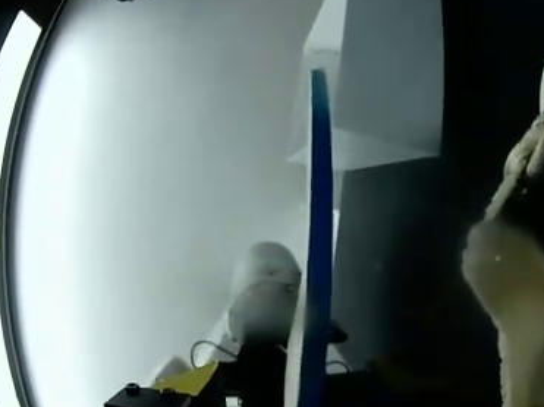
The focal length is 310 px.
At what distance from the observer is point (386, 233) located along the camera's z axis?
465 millimetres

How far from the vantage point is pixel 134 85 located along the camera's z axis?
1.612 metres

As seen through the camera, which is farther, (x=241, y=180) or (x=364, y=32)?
(x=241, y=180)

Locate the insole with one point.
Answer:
[317,274]

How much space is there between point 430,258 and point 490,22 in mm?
295

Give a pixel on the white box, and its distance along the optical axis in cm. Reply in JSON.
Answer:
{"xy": [393, 57], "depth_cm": 32.8}

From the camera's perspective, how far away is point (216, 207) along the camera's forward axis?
63.68 inches

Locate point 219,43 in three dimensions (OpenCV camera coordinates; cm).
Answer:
(-32.0, -95.4, 163.6)

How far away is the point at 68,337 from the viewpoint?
1518mm

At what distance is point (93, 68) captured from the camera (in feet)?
5.249

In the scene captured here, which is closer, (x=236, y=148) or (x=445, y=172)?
(x=445, y=172)

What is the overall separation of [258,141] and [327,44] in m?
1.008

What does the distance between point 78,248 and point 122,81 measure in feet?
3.313

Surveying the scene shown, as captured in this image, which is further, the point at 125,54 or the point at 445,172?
the point at 125,54

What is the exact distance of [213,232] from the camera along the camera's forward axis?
161.1 centimetres

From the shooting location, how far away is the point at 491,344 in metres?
0.198

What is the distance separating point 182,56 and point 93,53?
0.647 meters

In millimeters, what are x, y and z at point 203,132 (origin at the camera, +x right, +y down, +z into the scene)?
(-372, -391, 1623)

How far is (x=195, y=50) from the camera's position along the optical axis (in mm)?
1630
